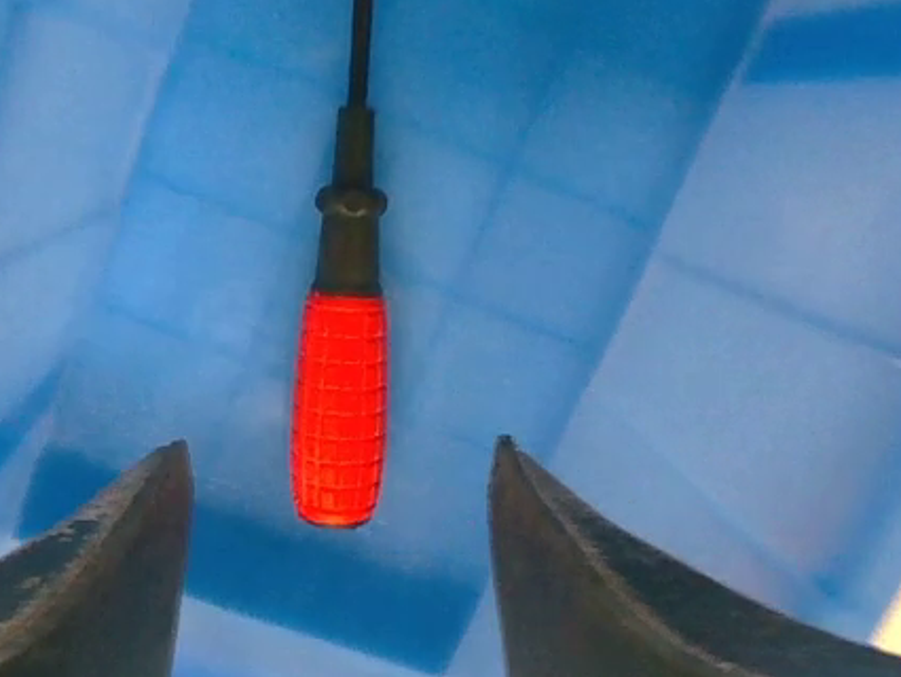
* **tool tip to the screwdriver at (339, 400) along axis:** 5 cm.
